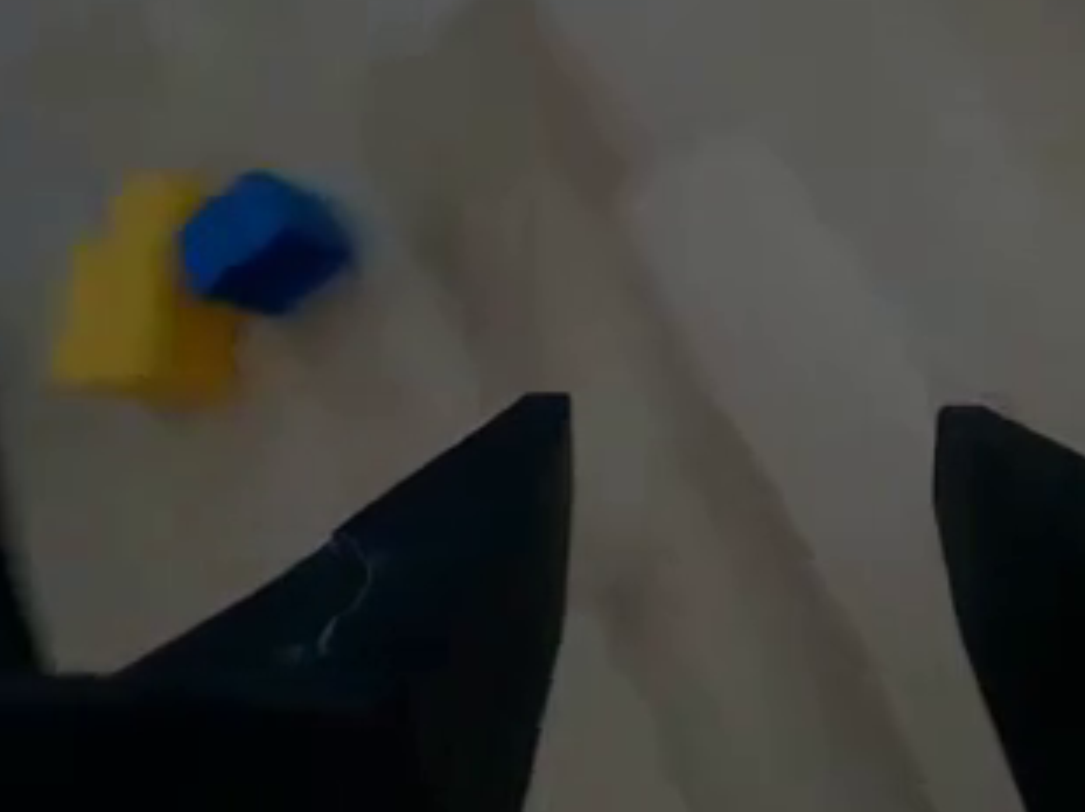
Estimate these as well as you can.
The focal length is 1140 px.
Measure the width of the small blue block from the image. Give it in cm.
4.1
